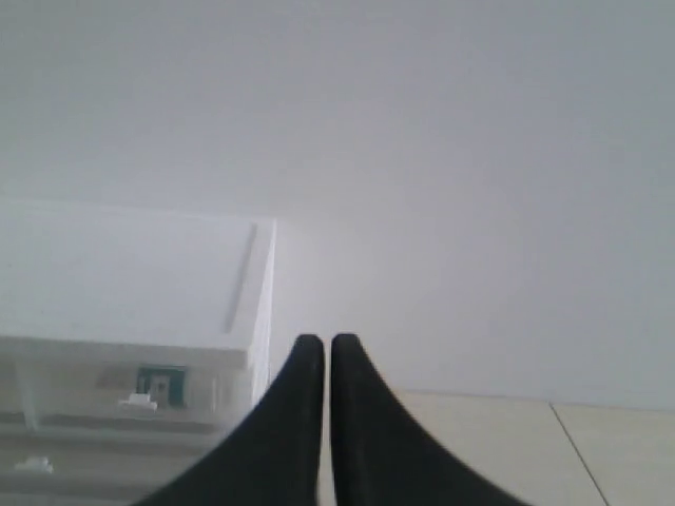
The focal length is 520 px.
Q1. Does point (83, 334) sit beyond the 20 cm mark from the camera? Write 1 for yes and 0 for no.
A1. 1

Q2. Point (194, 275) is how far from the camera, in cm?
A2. 48.9 cm

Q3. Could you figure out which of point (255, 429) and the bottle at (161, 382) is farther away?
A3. the bottle at (161, 382)

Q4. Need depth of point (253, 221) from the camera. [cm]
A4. 58.6 cm

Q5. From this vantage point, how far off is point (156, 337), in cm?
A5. 40.1 cm

